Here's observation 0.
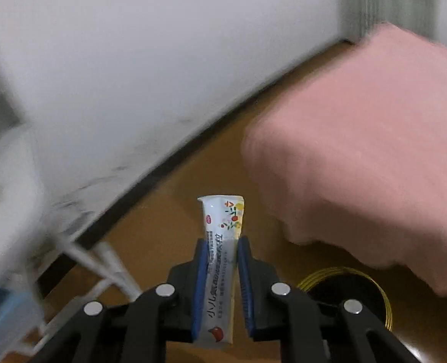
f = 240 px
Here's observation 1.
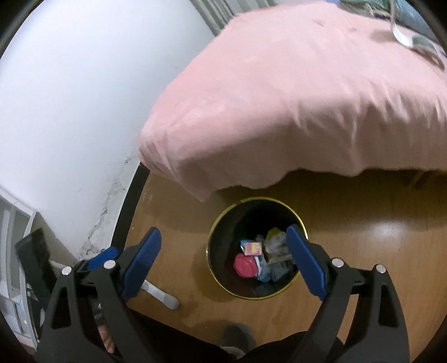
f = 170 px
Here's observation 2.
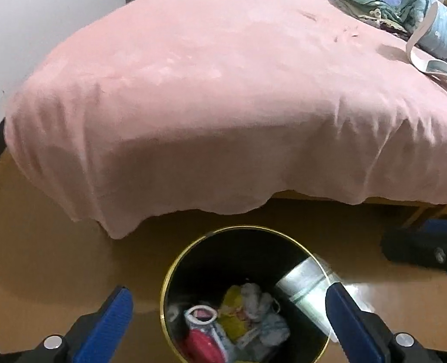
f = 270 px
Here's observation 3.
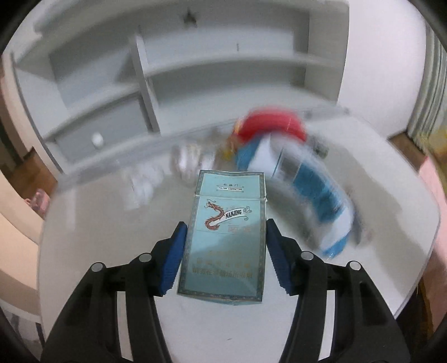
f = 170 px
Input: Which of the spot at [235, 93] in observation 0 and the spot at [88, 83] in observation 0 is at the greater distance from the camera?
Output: The spot at [235, 93] in observation 0.
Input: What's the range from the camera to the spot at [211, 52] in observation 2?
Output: 42.6 centimeters.
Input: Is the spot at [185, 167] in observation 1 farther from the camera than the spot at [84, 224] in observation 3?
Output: Yes.
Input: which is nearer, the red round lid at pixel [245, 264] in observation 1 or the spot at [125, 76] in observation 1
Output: The red round lid at pixel [245, 264] in observation 1.
